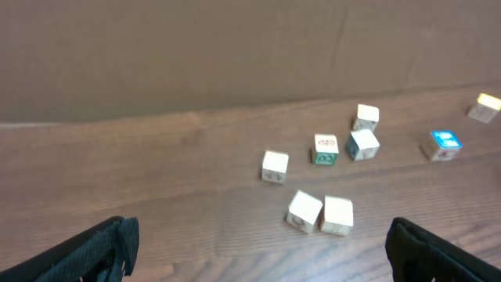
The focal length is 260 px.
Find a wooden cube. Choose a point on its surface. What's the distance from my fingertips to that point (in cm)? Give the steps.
Where the fingertips would meet: pixel (248, 231), depth ≈ 9.5 cm
Wooden cube: pixel (305, 207), depth ≈ 29.1 cm
Ahead = object depth − fingertip depth = 29.1 − 9.5 = 19.6 cm
Right of the fingertips ≈ 6.3 cm
Down from the fingertips ≈ 4.1 cm
Straight-line distance = √(ahead² + right² + down²) = √(19.6² + 6.3² + 4.1²) = 21.0 cm
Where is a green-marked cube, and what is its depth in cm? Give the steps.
Location: (326, 151)
Edge pixels: (325, 135), (325, 164)
Span in the image = 164 − 135 = 29 px
Actual span ≈ 4.2 cm
Depth = focal length × actual span / span in the image = 260 × 4.2 / 29 = 37.7 cm
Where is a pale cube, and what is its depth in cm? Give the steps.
Location: (275, 160)
Edge pixels: (272, 181), (277, 152)
Span in the image = √((277 − 272)² + (181 − 152)²) = 29 px
Actual span ≈ 4.0 cm
Depth = focal length × actual span / span in the image = 260 × 4.0 / 29 = 35.9 cm
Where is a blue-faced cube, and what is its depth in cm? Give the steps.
Location: (442, 146)
Edge pixels: (429, 158), (453, 134)
Span in the image = √((453 − 429)² + (158 − 134)²) = 34 px
Actual span ≈ 4.6 cm
Depth = focal length × actual span / span in the image = 260 × 4.6 / 34 = 35.2 cm
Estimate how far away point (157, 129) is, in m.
0.422
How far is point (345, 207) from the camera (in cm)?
28.8
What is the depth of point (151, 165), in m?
0.373
